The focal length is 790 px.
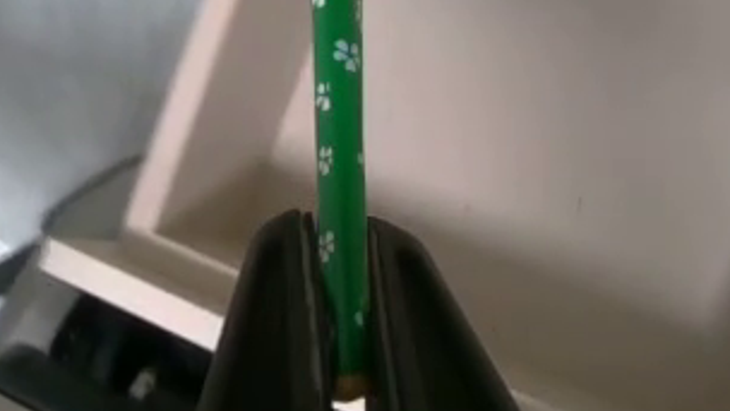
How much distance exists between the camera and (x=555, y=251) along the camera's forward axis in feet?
1.68

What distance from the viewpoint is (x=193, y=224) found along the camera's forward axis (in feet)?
1.52

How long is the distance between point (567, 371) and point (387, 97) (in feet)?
0.69

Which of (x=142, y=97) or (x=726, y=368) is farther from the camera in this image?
(x=142, y=97)

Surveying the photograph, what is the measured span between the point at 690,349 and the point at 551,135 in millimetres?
154

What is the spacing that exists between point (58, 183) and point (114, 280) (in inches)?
25.49

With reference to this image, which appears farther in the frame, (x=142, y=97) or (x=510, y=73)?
(x=142, y=97)

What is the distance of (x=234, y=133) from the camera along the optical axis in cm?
47.4

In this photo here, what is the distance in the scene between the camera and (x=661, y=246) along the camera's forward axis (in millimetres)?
498

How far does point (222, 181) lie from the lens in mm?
481

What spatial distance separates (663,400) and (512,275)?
11.7 centimetres

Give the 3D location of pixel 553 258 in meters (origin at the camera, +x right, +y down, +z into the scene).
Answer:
(0.117, 0.034, 0.513)

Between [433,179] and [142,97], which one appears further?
[142,97]

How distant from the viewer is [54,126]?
0.97 meters

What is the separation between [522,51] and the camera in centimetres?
51.4

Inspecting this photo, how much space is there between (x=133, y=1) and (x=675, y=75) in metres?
0.67

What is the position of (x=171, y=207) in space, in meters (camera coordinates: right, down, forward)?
(-0.107, 0.001, 0.428)

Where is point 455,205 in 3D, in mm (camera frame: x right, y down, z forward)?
(57, 1, 526)

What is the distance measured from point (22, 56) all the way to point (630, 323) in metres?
0.82

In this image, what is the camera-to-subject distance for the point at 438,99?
527mm

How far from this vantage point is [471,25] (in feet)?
1.71
